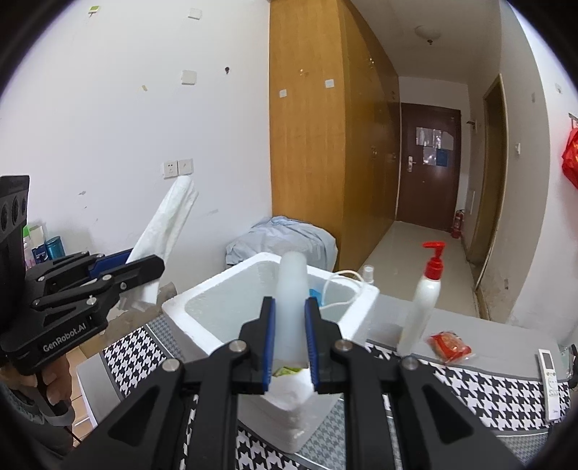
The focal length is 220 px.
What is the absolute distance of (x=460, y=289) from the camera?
5.292 feet

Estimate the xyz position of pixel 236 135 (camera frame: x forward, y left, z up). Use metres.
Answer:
(1.253, 0.338, 0.703)

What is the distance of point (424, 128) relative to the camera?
2.678 meters

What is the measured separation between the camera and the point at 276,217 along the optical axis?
1.688 meters

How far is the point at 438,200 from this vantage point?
2.965 m

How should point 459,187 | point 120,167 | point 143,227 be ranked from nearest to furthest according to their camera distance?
point 120,167 < point 143,227 < point 459,187

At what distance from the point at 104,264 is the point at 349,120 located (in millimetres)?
1449

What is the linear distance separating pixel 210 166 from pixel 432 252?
2.601 m

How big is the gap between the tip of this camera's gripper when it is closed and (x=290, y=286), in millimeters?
13

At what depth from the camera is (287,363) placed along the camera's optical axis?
10.5 cm

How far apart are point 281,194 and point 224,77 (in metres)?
0.955

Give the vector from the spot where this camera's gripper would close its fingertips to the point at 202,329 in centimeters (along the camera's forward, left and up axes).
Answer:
(4.9, 7.9, -3.8)

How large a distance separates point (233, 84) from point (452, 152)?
328.4 centimetres

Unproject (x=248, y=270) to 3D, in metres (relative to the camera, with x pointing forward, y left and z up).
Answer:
(0.291, 0.055, -0.032)

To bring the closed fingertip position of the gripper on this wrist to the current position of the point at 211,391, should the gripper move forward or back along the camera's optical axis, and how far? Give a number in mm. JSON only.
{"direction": "back", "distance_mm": 74}

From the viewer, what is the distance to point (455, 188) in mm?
2712

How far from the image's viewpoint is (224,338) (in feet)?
0.916

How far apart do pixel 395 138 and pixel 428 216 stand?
1.406 metres

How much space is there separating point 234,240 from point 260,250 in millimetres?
275

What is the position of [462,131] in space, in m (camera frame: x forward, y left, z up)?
(2.300, -2.695, 1.788)

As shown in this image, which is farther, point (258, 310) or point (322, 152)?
point (322, 152)

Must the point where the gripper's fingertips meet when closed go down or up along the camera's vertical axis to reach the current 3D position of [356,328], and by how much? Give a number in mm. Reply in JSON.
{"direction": "down", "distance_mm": 36}

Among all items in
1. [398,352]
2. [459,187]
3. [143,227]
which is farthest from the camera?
[459,187]

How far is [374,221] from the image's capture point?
2212mm

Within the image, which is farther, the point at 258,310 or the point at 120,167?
the point at 120,167

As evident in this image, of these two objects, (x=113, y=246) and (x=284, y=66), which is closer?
(x=113, y=246)

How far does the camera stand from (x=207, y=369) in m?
0.064
